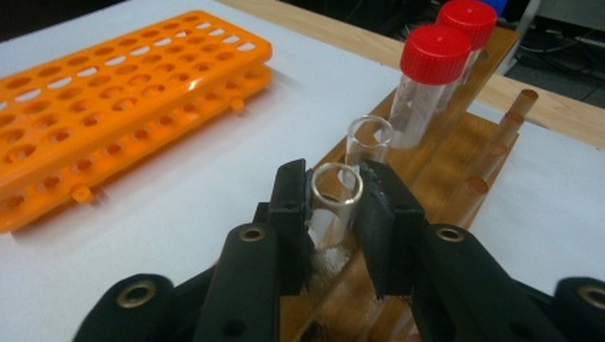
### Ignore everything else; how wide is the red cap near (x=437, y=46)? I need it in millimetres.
roughly 20 millimetres

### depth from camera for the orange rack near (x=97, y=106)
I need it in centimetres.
I'd say 22.0 centimetres.

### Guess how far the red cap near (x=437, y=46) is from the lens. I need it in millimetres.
The camera is 99 millimetres from the red cap near (x=437, y=46).

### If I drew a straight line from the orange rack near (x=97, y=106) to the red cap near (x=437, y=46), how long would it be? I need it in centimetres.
Estimated: 22.4 centimetres.

